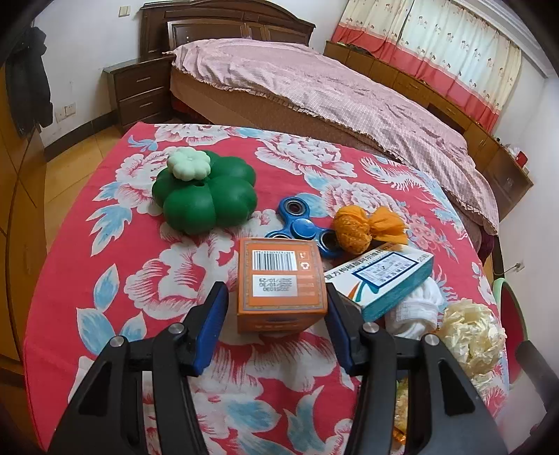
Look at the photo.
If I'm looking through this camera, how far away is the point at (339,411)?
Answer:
0.104 m
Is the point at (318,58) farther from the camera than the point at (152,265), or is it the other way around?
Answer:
the point at (318,58)
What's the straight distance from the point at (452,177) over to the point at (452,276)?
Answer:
0.540 m
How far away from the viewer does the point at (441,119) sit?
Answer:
1.841 m
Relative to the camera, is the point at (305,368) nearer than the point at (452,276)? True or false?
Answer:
true
